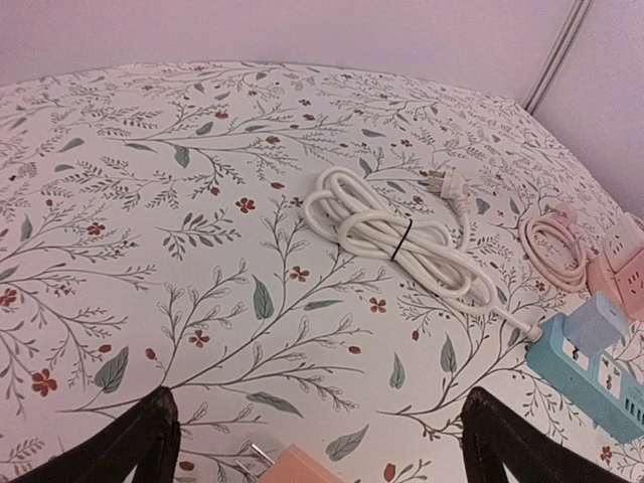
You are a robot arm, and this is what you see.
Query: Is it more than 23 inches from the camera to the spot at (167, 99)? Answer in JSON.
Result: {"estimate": false}
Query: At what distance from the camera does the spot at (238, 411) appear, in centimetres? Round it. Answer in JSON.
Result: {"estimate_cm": 18}
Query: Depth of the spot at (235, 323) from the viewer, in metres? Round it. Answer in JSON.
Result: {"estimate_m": 0.21}
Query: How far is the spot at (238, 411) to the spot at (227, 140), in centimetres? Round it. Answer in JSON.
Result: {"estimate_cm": 26}
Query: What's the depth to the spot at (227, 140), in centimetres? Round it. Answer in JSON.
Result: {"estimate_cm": 34}
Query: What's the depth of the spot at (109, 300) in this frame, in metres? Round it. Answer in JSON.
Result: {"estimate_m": 0.20}
